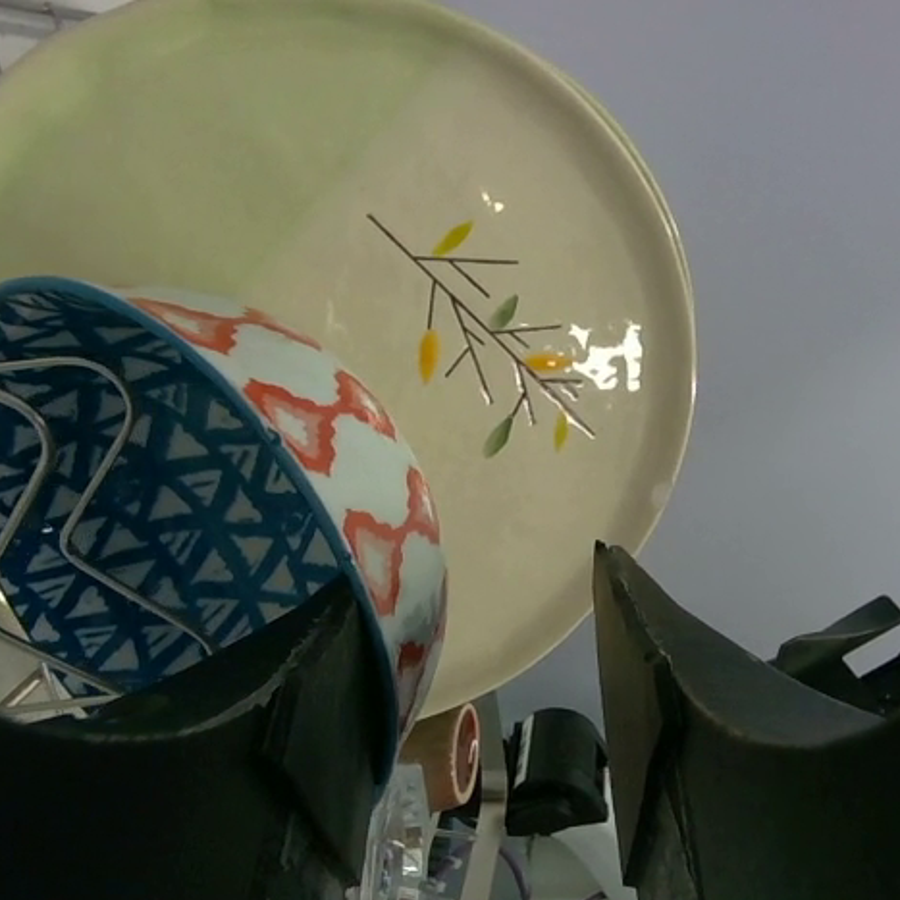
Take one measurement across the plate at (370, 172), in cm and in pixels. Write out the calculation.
Actual size: about 20.2 cm
Opposite edges: (30, 56), (658, 513)
Apparent size = sqrt((658 - 30)^2 + (513 - 56)^2) = 777 px
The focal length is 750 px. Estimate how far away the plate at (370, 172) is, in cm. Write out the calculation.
Depth = focal length * actual size / apparent size = 750 * 20.2 / 777 = 19.5 cm
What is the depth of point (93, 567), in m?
0.169
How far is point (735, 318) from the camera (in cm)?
73.1
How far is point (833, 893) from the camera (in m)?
0.045
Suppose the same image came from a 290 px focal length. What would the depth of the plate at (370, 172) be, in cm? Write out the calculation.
Depth = focal length * actual size / apparent size = 290 * 20.2 / 777 = 7.5 cm
